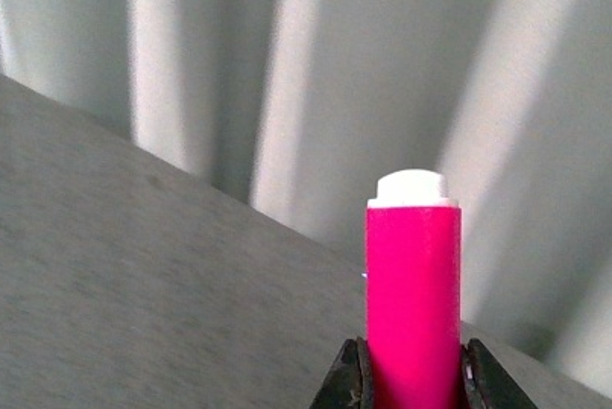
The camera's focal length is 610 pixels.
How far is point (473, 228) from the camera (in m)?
0.361
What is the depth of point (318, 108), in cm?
38.3
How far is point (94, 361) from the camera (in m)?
0.331
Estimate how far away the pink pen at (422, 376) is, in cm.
8.7
